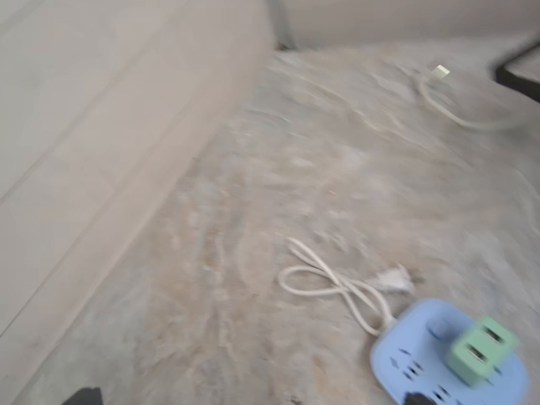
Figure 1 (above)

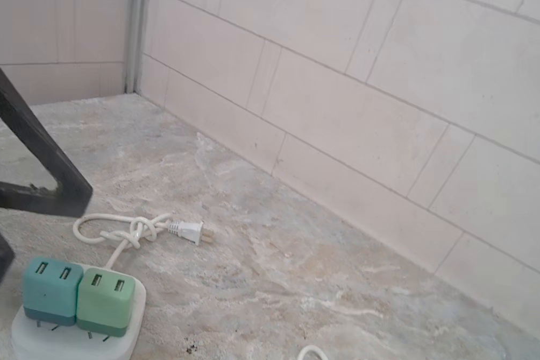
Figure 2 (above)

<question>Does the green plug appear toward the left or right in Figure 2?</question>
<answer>left</answer>
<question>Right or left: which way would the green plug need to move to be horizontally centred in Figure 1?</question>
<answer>left</answer>
